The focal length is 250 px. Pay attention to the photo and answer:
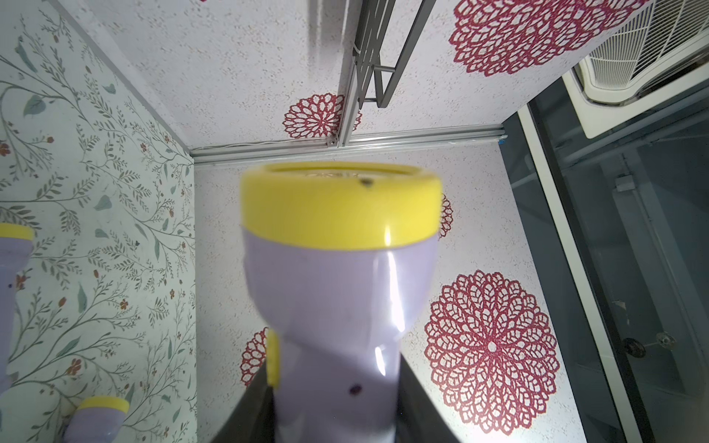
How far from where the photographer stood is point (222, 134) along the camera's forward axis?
64.2 cm

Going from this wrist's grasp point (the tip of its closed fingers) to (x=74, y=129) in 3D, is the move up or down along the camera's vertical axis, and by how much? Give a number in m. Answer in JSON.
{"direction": "up", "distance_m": 0.152}

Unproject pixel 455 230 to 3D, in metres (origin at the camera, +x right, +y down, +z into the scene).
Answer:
(0.353, 0.032, 0.744)

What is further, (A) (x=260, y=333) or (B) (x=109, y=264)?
(A) (x=260, y=333)

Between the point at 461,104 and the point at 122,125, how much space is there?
28.91 inches

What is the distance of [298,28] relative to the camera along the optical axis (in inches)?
15.95

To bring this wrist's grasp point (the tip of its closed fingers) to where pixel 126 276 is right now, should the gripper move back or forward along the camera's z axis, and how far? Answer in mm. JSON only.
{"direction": "forward", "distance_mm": 253}

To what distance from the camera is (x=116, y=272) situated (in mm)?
332

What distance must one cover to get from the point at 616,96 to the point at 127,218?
227.5cm

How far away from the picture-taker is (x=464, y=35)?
461mm

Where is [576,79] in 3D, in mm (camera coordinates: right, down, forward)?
(1551, -852, 1611)

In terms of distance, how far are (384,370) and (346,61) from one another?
0.53 metres

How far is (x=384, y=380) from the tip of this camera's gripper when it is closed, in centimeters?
3.4

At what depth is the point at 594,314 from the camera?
161.0cm

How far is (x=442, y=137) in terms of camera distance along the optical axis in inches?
30.46

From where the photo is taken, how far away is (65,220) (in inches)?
10.56

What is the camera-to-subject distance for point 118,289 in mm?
331

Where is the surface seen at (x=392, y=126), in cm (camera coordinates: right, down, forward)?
(15.7, -25.3, 71.7)

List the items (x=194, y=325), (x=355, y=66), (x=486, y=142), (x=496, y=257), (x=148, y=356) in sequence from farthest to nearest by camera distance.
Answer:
(x=486, y=142)
(x=496, y=257)
(x=194, y=325)
(x=355, y=66)
(x=148, y=356)

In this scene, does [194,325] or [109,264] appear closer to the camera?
[109,264]

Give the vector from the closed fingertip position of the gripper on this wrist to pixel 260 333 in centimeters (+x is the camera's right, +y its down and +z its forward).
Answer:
(-19.3, 21.7, 53.0)

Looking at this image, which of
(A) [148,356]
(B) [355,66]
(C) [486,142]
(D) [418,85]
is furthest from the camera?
(C) [486,142]

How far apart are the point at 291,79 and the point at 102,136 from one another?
0.32 m

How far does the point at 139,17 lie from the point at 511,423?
3.632 feet

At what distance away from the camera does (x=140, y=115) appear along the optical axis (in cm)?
42.9

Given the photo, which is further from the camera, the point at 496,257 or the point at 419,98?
the point at 496,257

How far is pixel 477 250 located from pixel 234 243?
0.70m
